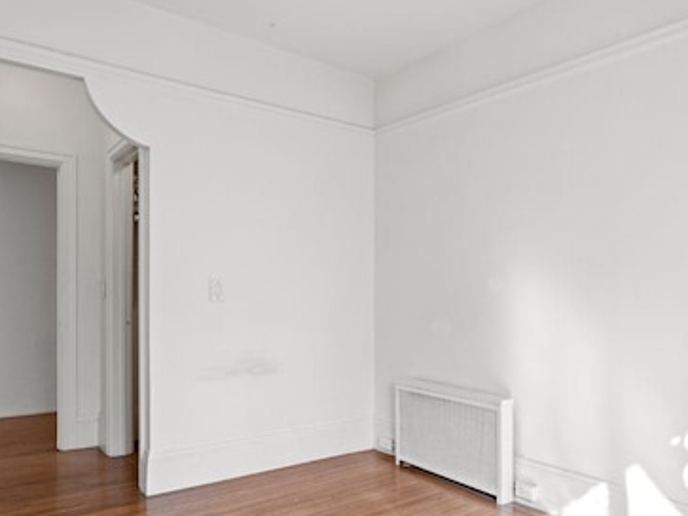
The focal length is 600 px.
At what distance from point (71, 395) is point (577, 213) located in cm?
399

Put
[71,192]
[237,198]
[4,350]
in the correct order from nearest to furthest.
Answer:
[237,198]
[71,192]
[4,350]

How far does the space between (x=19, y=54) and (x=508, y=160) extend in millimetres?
2673

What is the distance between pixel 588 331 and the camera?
2.97m

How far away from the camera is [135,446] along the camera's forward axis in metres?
4.69

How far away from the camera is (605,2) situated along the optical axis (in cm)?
302

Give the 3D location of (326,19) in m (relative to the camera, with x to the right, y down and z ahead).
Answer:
(-0.08, -1.43, 3.80)

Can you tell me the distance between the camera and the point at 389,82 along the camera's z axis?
4579mm

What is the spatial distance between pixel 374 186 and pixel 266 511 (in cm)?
251

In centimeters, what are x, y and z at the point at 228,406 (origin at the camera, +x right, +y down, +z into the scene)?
(-74, 98, 393)

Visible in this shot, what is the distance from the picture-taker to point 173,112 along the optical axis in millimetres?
3857

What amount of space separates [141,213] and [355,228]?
1523mm

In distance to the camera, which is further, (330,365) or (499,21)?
(330,365)

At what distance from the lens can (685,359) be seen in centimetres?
252

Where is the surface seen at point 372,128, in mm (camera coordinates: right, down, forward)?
(237, -987, 4714)

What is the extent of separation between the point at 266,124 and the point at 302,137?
11.0 inches

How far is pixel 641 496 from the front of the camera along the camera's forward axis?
262 cm

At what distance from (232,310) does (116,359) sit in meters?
1.20

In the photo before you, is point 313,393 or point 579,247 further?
point 313,393

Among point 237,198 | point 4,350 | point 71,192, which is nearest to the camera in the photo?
point 237,198

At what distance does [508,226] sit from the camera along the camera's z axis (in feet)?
11.5

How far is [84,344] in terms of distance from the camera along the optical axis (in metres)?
4.90
